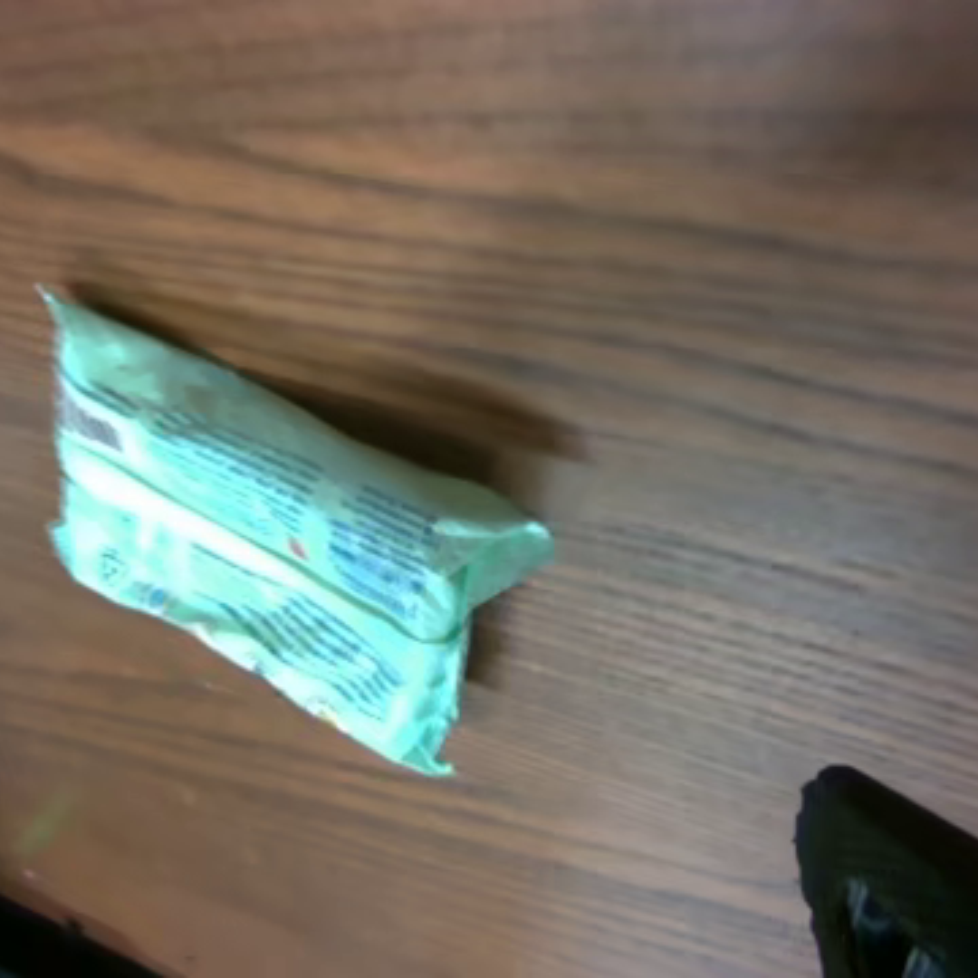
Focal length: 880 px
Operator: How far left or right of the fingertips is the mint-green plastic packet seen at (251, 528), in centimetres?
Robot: left: 3.6cm
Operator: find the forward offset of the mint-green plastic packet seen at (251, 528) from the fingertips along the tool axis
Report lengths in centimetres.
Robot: 9.7cm
